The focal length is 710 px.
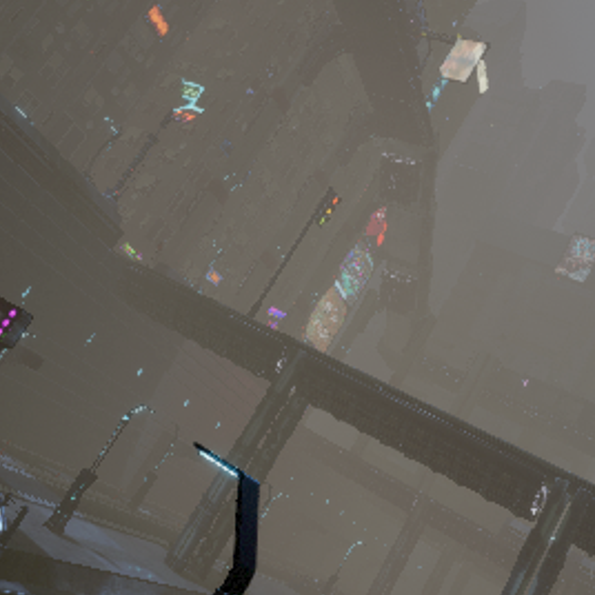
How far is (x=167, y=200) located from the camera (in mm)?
56515

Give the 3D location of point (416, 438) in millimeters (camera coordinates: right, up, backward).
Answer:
(5200, -6289, -32138)

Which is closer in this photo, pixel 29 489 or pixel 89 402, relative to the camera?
pixel 29 489

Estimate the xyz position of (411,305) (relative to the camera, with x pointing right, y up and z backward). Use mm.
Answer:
(12169, -790, -77957)

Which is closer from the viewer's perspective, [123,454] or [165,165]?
[123,454]

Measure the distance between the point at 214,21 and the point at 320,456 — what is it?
43.2m

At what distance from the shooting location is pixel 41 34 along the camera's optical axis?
140 ft

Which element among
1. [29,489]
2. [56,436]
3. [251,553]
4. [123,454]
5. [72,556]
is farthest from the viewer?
[123,454]

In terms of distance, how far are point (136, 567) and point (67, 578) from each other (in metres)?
5.90

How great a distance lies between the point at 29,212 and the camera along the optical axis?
114ft

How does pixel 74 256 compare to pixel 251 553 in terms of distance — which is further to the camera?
pixel 74 256

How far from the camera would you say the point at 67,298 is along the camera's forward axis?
3888cm

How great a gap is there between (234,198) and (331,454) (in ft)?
86.9

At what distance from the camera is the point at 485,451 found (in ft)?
99.2

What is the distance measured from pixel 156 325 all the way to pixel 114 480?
11585 millimetres

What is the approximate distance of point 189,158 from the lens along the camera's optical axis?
5797cm

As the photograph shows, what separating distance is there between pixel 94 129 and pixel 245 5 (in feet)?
85.2

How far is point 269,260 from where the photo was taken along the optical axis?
61751mm

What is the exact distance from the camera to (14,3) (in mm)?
42005

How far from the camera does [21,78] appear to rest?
4251 centimetres

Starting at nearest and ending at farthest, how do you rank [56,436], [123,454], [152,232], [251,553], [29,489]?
[251,553] → [29,489] → [56,436] → [123,454] → [152,232]

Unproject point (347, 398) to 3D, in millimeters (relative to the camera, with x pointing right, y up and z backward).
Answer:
(2221, -4713, -33497)

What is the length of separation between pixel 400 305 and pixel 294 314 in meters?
14.3
